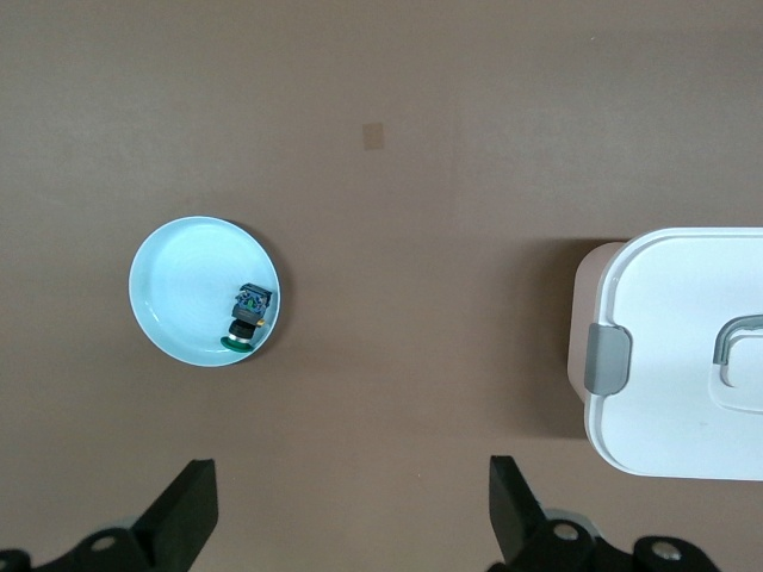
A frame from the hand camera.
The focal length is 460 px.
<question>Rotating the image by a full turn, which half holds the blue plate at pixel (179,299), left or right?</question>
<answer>Left.</answer>
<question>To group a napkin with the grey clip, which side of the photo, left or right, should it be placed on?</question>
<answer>Right.</answer>
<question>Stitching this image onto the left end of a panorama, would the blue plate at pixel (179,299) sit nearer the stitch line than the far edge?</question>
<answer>No.</answer>
